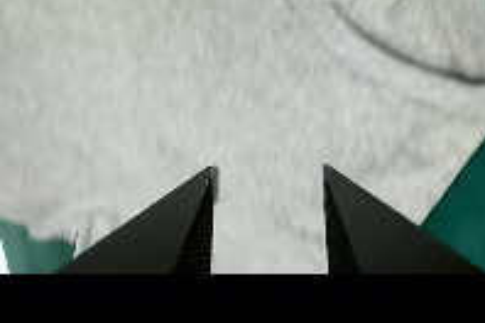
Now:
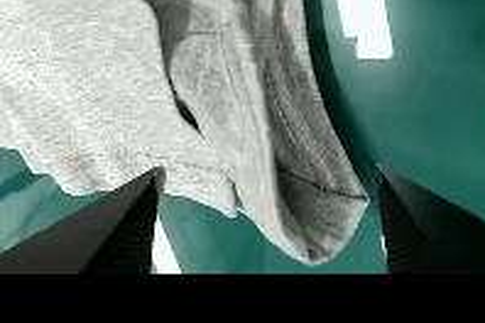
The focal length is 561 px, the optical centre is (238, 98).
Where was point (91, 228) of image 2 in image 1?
on the gripper
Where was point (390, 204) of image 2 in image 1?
on the gripper
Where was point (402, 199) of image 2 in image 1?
on the gripper
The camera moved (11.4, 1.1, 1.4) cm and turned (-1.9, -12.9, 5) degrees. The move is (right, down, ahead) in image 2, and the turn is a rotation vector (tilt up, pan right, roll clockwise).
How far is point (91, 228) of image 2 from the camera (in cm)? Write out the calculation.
In image 1: it moves with the camera, so can't triangulate
Estimated depth ~ 12.4 cm
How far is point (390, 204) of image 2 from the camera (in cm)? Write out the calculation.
In image 1: it moves with the camera, so can't triangulate
Estimated depth ~ 14.8 cm
